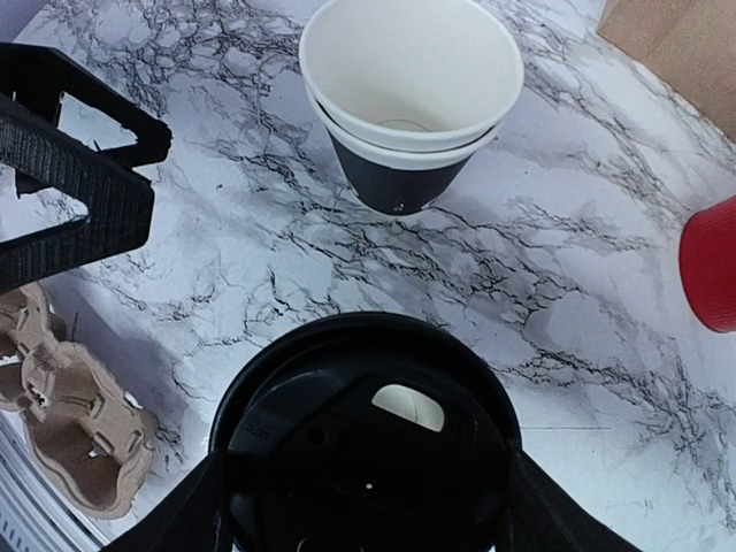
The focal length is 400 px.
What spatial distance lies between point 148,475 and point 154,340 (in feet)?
0.320

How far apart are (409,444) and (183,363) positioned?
0.668ft

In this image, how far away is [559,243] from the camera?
0.249 m

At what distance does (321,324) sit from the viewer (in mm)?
101

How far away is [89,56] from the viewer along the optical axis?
0.301 m

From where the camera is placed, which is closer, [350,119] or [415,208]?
[350,119]

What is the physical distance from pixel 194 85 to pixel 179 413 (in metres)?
0.253

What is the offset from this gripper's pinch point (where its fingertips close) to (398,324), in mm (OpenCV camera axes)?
(9, -39, 5)

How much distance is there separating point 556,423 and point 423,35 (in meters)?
0.242

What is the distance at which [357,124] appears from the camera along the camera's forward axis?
130 millimetres

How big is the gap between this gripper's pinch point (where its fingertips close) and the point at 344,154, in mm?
141

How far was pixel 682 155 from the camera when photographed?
26.0cm

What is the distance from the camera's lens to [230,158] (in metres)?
0.268

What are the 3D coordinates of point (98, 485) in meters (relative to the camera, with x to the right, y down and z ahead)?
(-0.172, 0.141, 0.197)

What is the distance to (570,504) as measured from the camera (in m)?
0.063

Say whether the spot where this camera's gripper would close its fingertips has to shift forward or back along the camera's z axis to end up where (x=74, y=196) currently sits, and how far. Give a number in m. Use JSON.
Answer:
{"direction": "back", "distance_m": 0.024}

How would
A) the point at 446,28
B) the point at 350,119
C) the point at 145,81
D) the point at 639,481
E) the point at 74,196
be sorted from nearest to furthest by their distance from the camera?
the point at 74,196, the point at 350,119, the point at 446,28, the point at 639,481, the point at 145,81

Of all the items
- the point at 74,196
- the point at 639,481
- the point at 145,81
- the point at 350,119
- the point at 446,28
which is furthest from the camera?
the point at 145,81

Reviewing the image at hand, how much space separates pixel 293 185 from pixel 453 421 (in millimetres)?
210

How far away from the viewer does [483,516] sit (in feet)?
0.266

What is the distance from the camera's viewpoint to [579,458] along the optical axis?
22.1 cm

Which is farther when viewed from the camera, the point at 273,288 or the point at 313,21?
the point at 273,288

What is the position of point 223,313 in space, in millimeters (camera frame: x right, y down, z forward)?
(-88, 26, 247)

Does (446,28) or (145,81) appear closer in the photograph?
(446,28)

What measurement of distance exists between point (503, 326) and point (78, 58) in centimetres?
47.0

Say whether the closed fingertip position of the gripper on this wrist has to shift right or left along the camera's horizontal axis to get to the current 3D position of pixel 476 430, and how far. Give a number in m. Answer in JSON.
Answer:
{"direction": "right", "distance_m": 0.027}

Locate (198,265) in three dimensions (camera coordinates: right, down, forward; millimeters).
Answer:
(-108, -5, 254)
